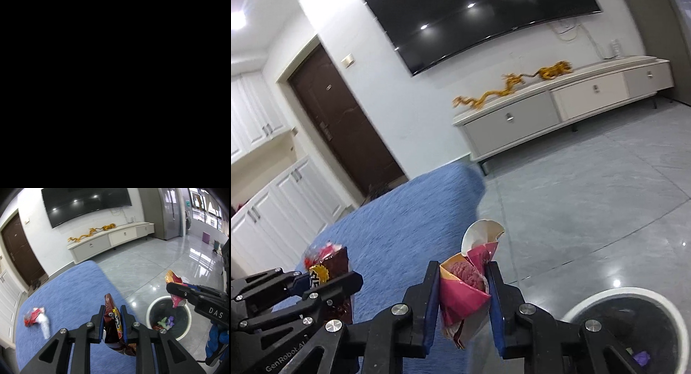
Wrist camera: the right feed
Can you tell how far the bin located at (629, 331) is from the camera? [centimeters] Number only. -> 25.8
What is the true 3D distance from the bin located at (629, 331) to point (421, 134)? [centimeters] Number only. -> 168.6
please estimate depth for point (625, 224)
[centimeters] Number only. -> 62.7
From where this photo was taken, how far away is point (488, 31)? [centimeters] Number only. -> 120.7
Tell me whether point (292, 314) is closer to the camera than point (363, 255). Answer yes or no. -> Yes
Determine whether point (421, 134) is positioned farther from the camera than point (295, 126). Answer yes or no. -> No
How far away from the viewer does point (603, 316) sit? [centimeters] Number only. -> 28.1
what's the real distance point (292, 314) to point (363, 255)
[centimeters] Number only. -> 26.2
